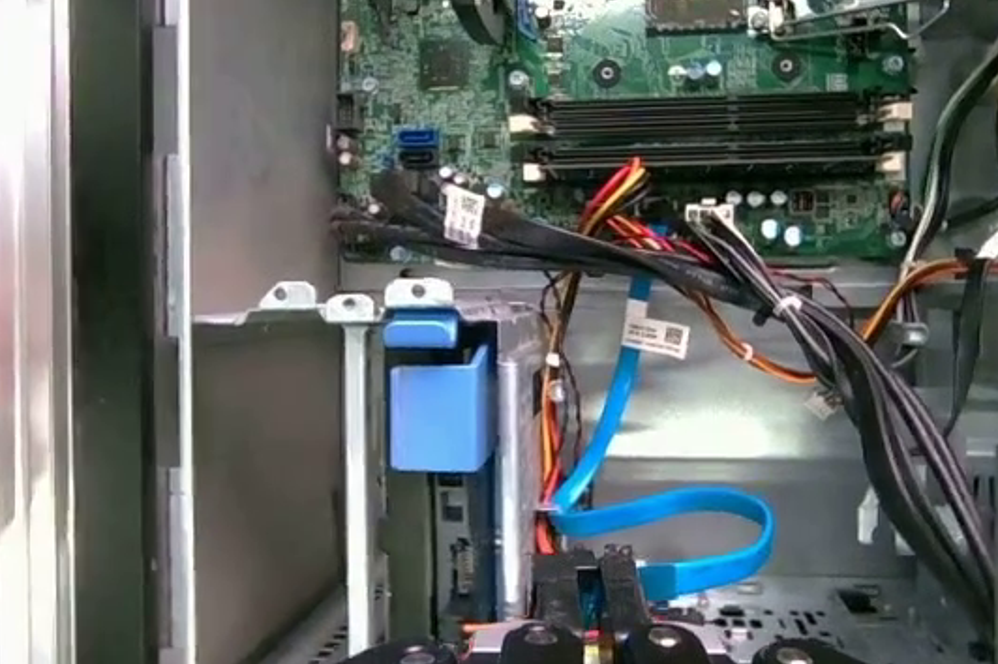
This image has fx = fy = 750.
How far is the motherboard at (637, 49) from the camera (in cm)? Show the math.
Physical span: about 24.1 cm
Edge pixels: (342, 49), (908, 49)
Apparent span = 908 - 342 = 566 px
Distance = focal length * physical span / apparent span = 750 * 24.1 / 566 = 31.9 cm
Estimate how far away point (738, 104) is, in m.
0.307
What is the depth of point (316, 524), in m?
0.307
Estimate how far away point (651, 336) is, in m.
0.278
